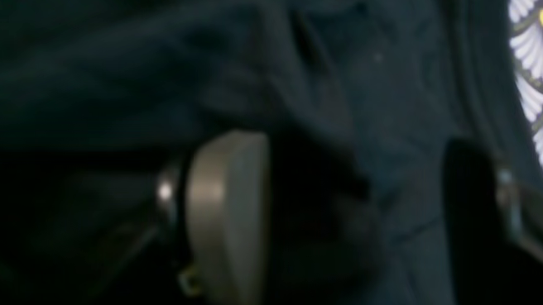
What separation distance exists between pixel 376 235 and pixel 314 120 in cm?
4.0

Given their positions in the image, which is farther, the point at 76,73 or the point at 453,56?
the point at 453,56

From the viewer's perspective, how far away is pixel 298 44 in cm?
13.8

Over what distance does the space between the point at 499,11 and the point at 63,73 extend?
0.440ft

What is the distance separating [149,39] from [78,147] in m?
0.032

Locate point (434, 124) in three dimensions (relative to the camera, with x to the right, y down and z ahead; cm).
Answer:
(5.4, -0.9, 14.5)

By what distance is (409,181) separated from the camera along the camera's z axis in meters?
0.141

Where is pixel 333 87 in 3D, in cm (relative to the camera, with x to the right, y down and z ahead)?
(2.0, -2.0, 14.0)

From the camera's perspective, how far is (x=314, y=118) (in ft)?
0.422

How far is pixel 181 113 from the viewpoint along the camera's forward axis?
0.123 metres

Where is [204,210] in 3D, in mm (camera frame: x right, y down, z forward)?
(-11, 10, 82)

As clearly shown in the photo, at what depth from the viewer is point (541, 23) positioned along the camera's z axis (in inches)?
6.37

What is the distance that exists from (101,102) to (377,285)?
0.285 ft

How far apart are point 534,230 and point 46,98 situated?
0.109 meters

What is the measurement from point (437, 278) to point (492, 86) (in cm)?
7.0

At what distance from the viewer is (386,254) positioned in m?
0.132

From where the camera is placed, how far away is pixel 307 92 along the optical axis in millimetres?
129

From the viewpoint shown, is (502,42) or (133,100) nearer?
(133,100)

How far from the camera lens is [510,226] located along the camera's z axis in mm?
73

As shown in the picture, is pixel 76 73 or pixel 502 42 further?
pixel 502 42

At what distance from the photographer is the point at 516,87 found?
0.499ft
